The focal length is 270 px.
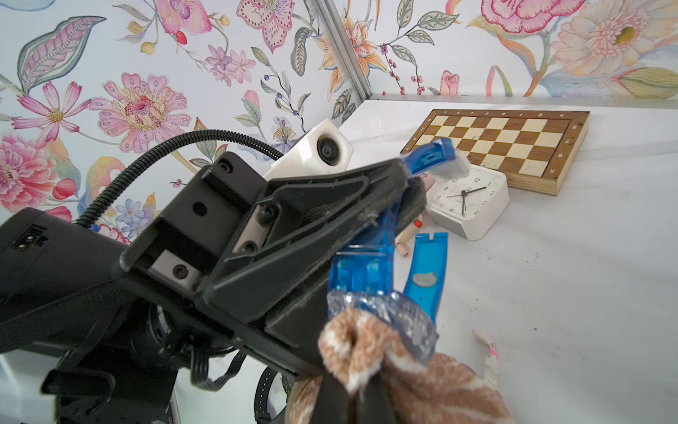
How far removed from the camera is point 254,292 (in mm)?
99

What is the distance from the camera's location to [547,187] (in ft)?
1.09

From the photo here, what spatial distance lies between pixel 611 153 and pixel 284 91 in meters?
0.65

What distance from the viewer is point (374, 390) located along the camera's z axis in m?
0.07

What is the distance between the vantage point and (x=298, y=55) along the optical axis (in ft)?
2.27

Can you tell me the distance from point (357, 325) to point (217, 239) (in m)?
0.07

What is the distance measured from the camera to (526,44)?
44.2 cm

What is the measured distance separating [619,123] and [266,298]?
49.7cm

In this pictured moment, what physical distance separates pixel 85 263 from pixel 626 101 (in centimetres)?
63.2

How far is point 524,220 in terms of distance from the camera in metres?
0.34

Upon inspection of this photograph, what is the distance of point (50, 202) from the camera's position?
20.04 inches

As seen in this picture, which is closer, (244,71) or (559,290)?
(559,290)

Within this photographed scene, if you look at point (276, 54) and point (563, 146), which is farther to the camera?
point (276, 54)

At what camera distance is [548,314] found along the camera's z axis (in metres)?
0.27

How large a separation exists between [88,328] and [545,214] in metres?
0.42

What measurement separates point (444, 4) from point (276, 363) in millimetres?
606

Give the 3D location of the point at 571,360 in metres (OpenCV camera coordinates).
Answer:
(0.210, 0.125, 0.240)

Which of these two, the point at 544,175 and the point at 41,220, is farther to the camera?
the point at 544,175

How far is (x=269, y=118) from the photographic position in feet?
2.28

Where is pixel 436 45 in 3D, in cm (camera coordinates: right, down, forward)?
(20.6, -32.9, 56.2)

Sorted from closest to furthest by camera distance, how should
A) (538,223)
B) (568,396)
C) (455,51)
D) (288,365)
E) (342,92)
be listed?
(288,365), (568,396), (538,223), (455,51), (342,92)

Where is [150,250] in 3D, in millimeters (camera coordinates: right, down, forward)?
(-72, 13, 107)

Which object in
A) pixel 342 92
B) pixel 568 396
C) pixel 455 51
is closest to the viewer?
pixel 568 396
